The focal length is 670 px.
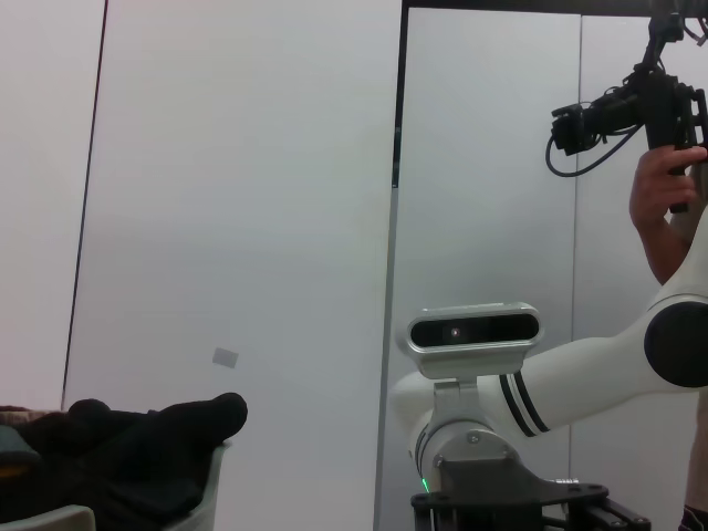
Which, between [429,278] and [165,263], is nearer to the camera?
[165,263]

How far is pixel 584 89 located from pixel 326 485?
3.673 feet

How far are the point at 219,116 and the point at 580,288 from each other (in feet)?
3.108

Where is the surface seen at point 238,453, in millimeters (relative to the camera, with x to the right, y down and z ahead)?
(-142, 241, 884)

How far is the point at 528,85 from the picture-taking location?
5.112ft

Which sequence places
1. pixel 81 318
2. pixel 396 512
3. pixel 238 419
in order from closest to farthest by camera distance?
1. pixel 238 419
2. pixel 81 318
3. pixel 396 512

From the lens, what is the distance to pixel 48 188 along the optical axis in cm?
82.3

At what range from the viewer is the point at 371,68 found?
0.938 m

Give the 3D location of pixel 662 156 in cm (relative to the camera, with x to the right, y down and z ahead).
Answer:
(38.6, -13.8, 83.3)

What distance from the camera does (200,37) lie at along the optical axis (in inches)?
36.16

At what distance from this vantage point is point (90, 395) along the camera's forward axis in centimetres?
87.1

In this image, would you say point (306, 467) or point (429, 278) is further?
point (429, 278)

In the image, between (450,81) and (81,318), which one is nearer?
(81,318)

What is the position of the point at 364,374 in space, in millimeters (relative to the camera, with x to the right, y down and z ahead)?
(24, 143, 909)

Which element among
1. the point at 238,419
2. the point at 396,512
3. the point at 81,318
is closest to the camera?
the point at 238,419

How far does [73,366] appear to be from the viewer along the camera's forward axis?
872 mm

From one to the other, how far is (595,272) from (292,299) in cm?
87.5

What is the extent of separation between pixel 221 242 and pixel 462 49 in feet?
3.064

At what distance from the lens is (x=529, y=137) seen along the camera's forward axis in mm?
1542

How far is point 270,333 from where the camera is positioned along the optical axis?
89.9 cm

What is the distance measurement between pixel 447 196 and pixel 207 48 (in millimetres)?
752

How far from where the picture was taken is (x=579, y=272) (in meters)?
1.514

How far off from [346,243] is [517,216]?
0.719 metres
